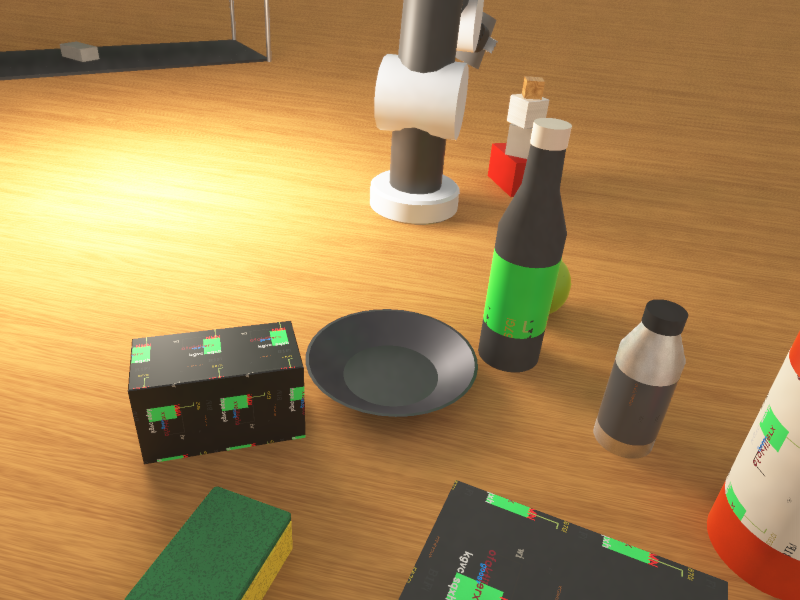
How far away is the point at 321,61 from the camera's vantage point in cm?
163.6

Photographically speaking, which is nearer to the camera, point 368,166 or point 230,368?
point 230,368

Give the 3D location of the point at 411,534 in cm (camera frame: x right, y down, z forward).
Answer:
(0.8, 16.5, 44.5)

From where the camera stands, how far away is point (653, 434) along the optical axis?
1.670ft

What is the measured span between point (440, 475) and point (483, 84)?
1250mm

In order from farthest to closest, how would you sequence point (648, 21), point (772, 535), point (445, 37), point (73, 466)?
point (648, 21)
point (445, 37)
point (73, 466)
point (772, 535)

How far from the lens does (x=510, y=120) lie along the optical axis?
94.4cm

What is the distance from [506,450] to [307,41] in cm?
162.0

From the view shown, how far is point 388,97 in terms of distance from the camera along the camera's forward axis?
2.595ft

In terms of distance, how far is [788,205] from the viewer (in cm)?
100.5

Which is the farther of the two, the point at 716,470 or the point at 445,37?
the point at 445,37

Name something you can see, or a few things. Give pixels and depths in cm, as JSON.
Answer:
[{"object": "box", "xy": [216, 390], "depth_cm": 46.4}, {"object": "bottle", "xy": [527, 256], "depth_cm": 53.8}]

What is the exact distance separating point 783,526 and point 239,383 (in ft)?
1.227

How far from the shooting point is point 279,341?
1.641 ft

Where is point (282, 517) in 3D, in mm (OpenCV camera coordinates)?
(-75, 140, 407)

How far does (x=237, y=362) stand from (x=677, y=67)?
1.816m

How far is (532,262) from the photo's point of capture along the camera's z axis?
54.0 cm

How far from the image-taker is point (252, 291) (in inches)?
27.41
